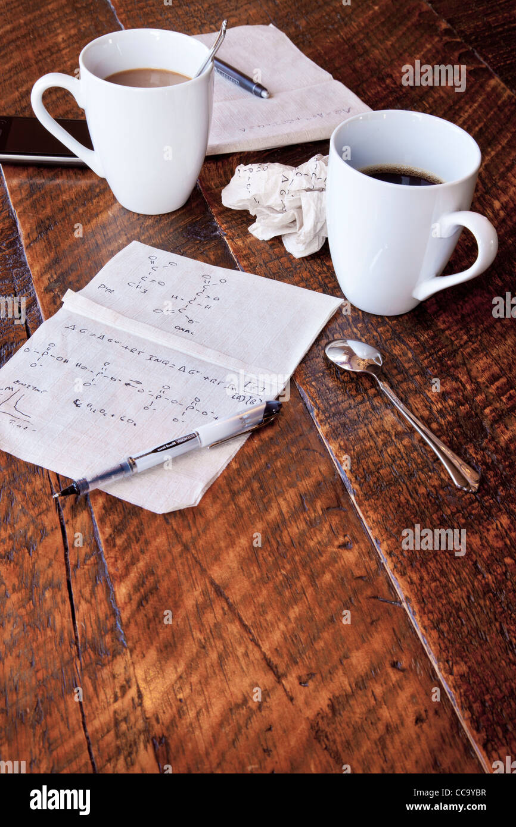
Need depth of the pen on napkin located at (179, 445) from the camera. 49.4 cm.
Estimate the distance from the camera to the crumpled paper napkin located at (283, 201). 61.2 cm.
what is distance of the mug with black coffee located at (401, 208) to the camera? 50.6 cm.
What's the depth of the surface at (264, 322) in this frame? 56.7 cm.
